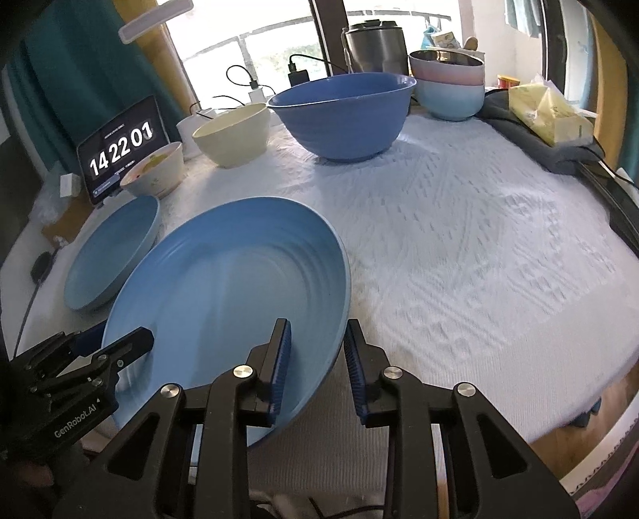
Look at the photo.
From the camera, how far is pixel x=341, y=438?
about 0.10 metres
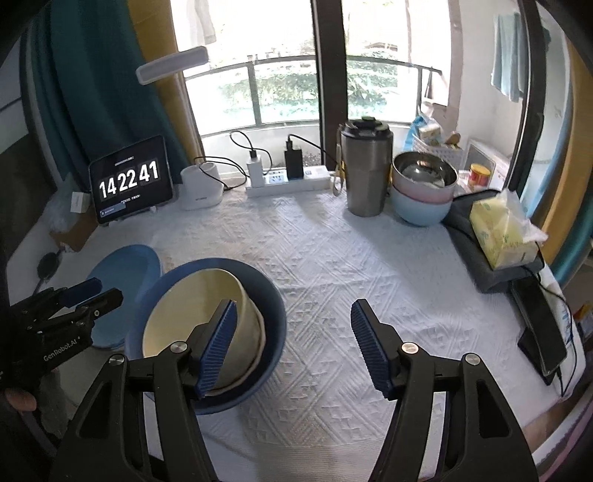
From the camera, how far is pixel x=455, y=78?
about 1.26 metres
